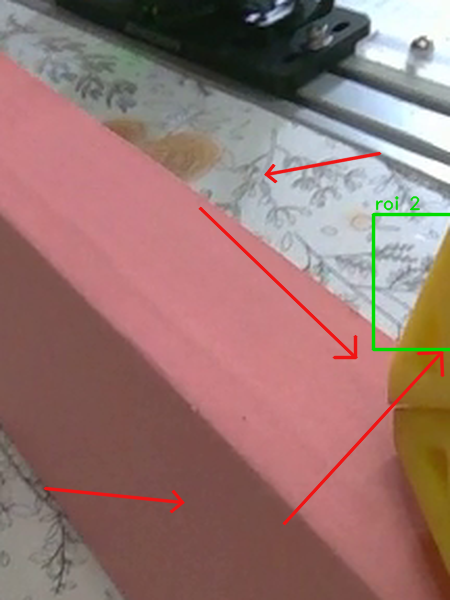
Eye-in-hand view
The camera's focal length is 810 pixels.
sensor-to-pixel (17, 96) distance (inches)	6.8
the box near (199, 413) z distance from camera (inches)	3.9
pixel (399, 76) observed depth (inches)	16.4
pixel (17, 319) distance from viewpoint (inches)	6.6
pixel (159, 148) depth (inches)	15.6
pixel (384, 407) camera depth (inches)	3.9
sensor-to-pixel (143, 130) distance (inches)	16.1
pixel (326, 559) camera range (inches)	3.5
